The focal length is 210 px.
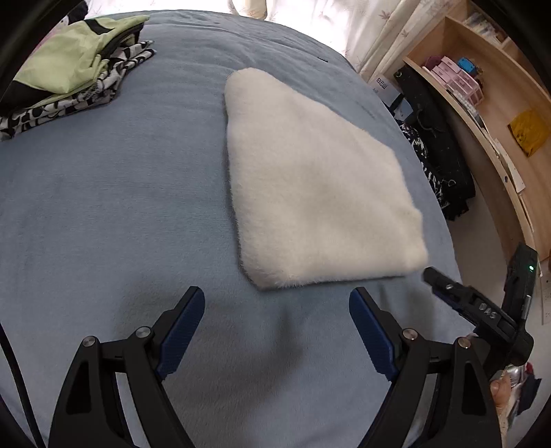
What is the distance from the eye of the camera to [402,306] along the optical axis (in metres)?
0.26

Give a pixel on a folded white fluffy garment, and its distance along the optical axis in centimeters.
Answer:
[310, 186], 18.8 centimeters

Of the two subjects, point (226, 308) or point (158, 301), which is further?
point (226, 308)

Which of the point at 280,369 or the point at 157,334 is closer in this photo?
the point at 157,334

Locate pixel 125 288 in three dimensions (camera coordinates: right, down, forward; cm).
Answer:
(-12.4, 4.6, 14.1)

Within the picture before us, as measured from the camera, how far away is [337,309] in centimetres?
21.4

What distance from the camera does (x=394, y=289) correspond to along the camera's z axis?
26.1 centimetres

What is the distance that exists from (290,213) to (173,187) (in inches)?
4.88

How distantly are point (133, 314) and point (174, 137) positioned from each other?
0.667 feet

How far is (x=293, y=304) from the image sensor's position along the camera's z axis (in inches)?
7.82

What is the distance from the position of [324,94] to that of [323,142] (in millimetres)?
330

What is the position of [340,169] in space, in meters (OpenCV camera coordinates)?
(0.074, -0.072, 0.225)

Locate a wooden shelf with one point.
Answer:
(489, 114)

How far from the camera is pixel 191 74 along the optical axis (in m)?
0.29

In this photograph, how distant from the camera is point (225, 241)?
0.649ft

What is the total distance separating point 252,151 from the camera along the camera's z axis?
18.7cm

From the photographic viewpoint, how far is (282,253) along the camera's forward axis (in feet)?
0.53

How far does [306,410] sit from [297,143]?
0.27 m

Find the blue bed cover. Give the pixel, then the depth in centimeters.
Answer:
(114, 214), 16.1 centimeters

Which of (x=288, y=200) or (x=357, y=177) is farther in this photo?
(x=357, y=177)
